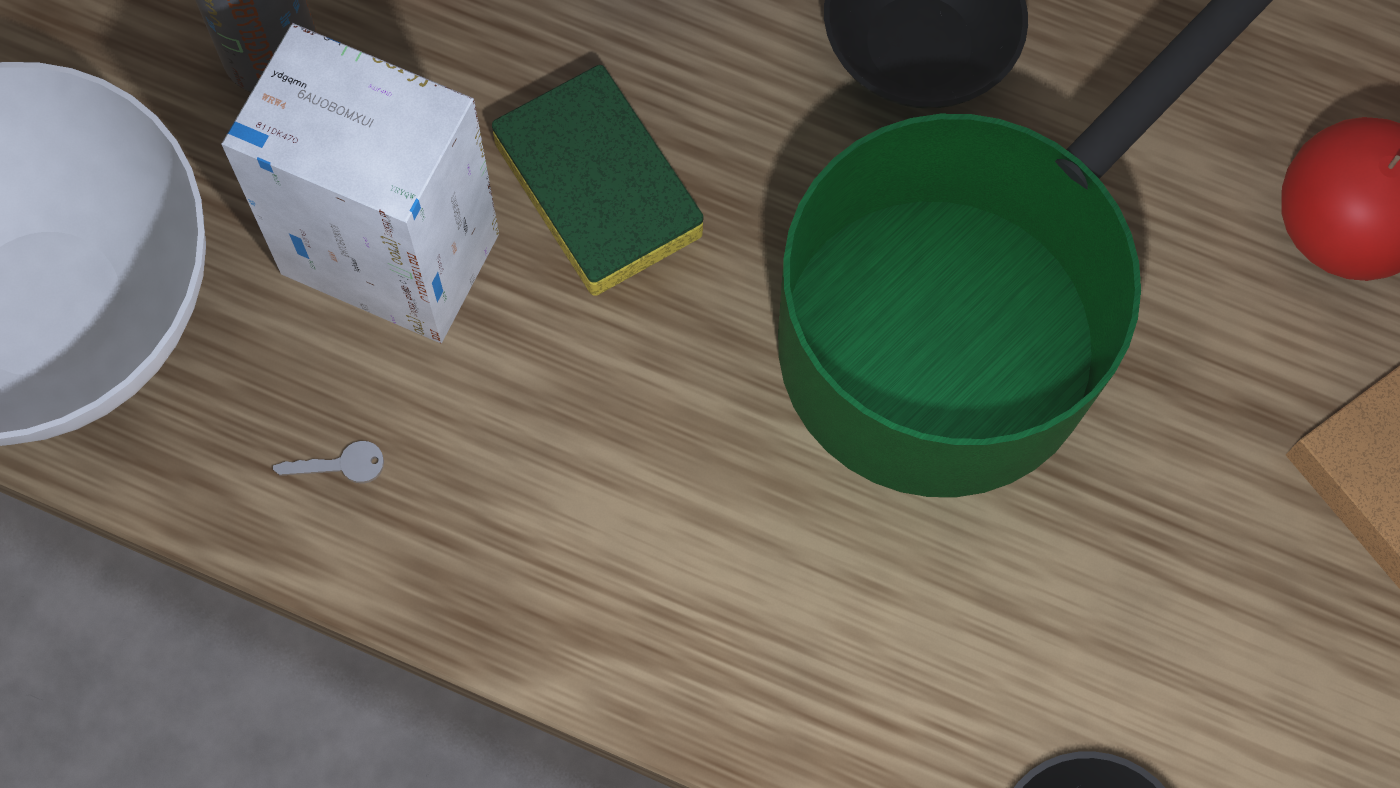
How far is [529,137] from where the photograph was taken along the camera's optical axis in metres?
1.07

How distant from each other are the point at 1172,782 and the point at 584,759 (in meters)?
0.99

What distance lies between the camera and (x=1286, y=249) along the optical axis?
1082 mm

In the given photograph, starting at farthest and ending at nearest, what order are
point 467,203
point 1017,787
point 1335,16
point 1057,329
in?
point 1335,16 > point 1057,329 > point 467,203 > point 1017,787

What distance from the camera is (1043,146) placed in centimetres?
99.8

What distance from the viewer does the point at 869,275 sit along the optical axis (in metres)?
1.07

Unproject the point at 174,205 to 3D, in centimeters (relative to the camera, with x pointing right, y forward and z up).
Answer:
(-26.6, 103.7, 9.5)

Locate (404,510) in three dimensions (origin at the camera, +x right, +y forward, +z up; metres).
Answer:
(-0.148, 1.027, -0.058)

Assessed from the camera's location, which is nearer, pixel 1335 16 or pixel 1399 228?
pixel 1399 228

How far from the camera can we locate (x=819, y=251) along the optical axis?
3.519 ft

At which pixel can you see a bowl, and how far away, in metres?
(927,46), 1.113 metres

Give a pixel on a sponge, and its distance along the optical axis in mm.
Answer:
(598,179), 1061 mm

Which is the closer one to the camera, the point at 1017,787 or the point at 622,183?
the point at 1017,787

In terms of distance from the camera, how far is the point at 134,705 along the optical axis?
192.0 centimetres

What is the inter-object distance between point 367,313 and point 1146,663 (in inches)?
17.01

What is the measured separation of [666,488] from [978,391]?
0.17 m

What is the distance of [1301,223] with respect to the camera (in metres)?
1.04

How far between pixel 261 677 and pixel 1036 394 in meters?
1.09

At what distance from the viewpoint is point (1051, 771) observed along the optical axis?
91.8 cm
